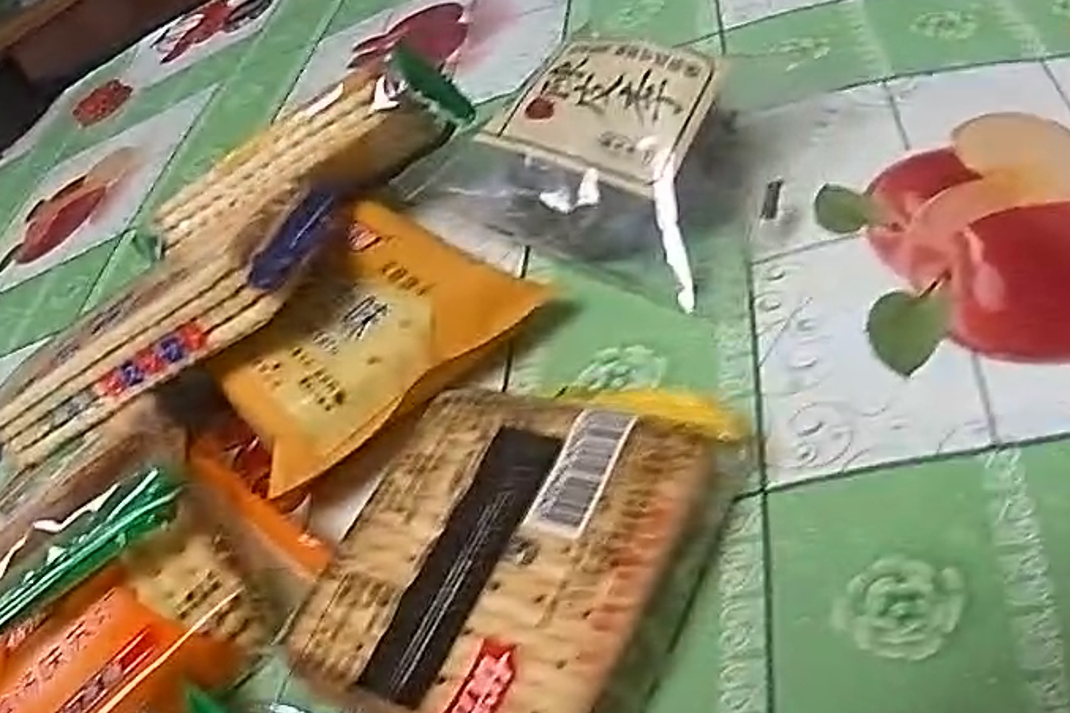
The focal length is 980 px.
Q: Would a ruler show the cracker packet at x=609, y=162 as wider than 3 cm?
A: Yep
